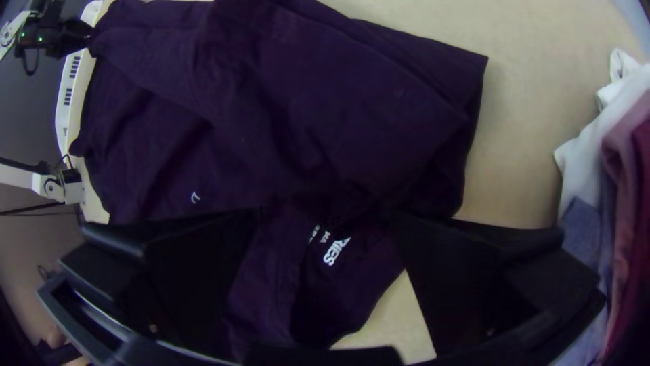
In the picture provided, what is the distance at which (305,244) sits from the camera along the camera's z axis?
0.14 meters

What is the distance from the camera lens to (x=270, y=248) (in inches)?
5.82

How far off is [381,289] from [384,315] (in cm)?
3.1

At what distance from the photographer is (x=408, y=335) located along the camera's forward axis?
0.437 feet

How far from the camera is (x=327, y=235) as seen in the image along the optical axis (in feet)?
0.45

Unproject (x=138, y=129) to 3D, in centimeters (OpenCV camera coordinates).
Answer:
(-21.1, -3.0, 19.8)

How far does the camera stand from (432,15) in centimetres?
12.2

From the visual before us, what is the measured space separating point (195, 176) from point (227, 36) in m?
0.12

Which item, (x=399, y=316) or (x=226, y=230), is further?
(x=399, y=316)

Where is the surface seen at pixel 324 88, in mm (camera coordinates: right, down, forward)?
(-1, -35, 119)

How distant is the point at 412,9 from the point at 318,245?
167 mm

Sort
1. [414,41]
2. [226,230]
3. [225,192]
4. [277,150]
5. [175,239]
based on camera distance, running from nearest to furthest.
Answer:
[175,239] < [226,230] < [414,41] < [277,150] < [225,192]

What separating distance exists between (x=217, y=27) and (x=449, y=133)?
0.540ft

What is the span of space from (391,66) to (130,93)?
0.27 metres

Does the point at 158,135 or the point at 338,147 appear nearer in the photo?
the point at 338,147

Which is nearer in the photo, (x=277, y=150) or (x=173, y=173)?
(x=277, y=150)

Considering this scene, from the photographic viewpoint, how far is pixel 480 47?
0.11m

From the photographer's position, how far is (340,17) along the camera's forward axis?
0.388 feet

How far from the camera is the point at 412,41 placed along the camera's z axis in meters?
0.10

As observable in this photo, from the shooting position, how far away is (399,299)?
0.444 ft

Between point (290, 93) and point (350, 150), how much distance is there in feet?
0.16

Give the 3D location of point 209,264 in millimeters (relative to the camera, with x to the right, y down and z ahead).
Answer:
(-39, 37, 66)

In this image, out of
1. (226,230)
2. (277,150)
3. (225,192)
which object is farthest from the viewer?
(225,192)
